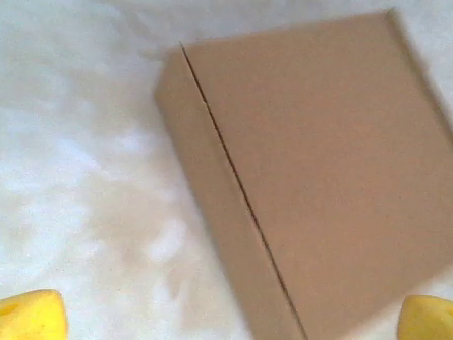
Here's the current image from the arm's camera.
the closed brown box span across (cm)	15.6
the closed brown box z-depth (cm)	19.8
